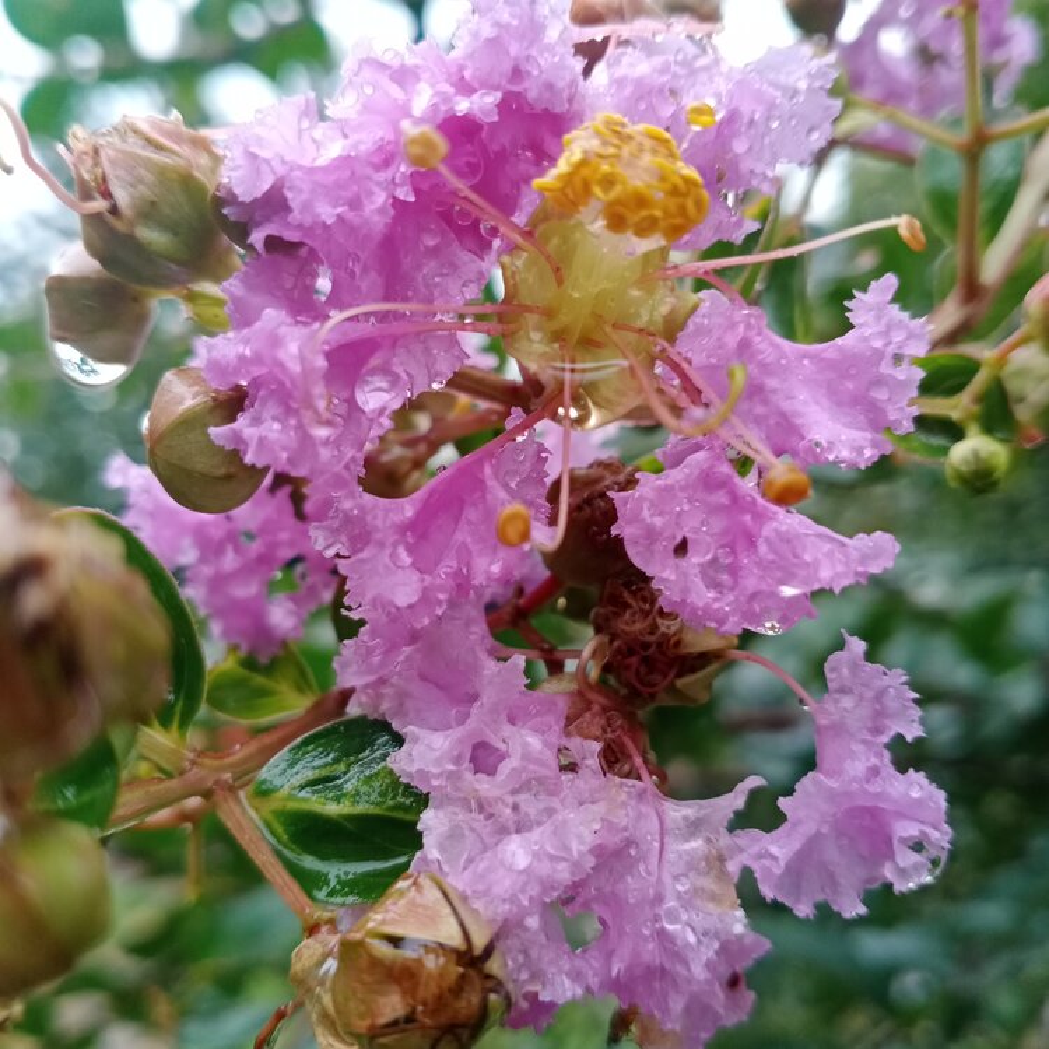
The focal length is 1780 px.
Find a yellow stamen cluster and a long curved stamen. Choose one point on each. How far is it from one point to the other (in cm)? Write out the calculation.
Yellow stamen cluster: at (627, 179), depth ≈ 9.5 cm
Long curved stamen: at (788, 252), depth ≈ 10.3 cm
Gap in the image plane ≈ 1.0 cm
Depth gap = 10.3 − 9.5 = 0.8 cm
Straight-line distance = √(gap in the image plane² + depth gap²) = √(1.0² + 0.8²) = 1.3 cm
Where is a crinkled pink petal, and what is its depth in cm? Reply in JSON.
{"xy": [736, 546], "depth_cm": 9.8}
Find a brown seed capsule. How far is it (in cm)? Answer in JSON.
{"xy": [153, 202], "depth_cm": 10.1}
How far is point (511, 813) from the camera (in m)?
0.095
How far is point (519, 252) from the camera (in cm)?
10.2
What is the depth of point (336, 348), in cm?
9.5
